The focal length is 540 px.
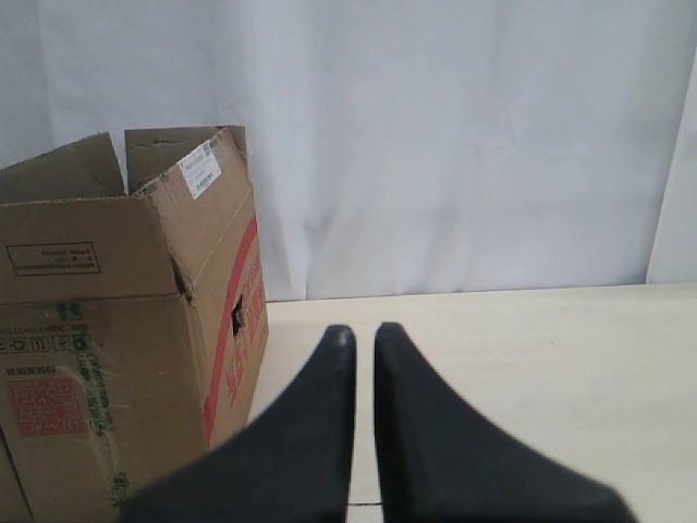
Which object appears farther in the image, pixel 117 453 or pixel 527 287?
pixel 527 287

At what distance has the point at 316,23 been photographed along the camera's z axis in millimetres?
598

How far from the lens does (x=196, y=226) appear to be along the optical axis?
36.8 cm

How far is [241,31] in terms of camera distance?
60.4 centimetres

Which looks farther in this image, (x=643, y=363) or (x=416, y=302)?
(x=416, y=302)

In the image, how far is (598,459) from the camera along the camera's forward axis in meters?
0.40

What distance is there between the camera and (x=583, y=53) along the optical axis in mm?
585

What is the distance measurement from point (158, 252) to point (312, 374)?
0.24 meters

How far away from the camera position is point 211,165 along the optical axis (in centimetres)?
43.9

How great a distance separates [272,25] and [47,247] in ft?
1.27

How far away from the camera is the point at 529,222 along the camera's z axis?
656 millimetres

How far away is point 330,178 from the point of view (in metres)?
0.66

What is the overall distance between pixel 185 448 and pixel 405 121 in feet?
1.39

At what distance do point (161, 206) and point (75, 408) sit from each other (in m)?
0.14

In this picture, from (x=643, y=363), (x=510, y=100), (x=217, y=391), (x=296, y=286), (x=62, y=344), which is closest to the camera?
(x=62, y=344)

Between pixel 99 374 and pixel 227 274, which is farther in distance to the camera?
pixel 227 274

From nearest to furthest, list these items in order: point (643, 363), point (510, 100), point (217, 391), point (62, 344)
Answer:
point (62, 344), point (217, 391), point (643, 363), point (510, 100)

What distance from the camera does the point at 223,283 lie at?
1.359ft

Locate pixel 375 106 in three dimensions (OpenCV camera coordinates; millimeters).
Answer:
(32, -154, 620)

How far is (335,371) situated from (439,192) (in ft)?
1.89

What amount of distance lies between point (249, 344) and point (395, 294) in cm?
24.4

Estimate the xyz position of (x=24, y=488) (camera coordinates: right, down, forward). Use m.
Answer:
(-0.215, 0.166, 0.360)

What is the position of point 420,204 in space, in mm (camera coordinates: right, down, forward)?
(91, -44, 658)
